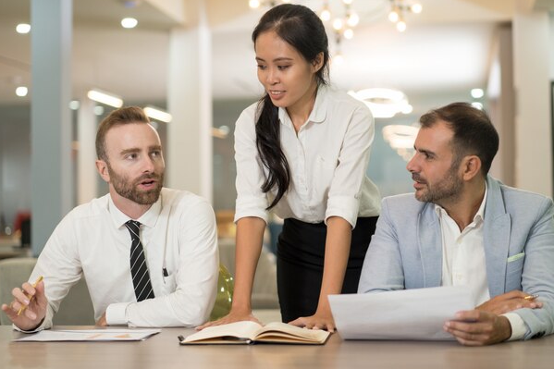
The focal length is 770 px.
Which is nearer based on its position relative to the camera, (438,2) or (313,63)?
(313,63)

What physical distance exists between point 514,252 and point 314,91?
81cm

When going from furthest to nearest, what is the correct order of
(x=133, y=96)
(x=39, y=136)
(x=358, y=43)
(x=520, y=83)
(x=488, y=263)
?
(x=133, y=96), (x=358, y=43), (x=520, y=83), (x=39, y=136), (x=488, y=263)

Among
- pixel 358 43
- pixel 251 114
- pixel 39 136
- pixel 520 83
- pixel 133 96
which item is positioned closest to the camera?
pixel 251 114

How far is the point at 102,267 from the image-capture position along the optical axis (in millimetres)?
2470

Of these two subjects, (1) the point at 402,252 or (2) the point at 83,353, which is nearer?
(2) the point at 83,353

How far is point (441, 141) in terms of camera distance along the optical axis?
2236mm

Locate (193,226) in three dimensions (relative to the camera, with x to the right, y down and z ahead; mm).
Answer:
(-264, 132, 2453)

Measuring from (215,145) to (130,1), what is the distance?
848 cm

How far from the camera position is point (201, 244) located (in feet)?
7.92

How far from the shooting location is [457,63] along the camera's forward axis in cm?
1188

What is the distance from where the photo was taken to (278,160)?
95.5 inches

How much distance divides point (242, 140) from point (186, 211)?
30cm

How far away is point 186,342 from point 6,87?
10.2 metres

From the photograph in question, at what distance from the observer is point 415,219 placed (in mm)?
2219

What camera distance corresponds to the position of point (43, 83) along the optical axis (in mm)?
5212

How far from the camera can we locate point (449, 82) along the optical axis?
44.5 feet

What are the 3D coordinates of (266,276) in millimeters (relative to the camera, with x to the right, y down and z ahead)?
(-66, 597, 5047)

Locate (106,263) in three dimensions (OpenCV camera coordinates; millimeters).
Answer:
(-542, 250, 2466)

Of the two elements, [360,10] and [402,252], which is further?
[360,10]

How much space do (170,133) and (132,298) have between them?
243 inches

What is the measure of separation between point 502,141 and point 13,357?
8224 millimetres

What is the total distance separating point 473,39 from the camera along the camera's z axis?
10041mm
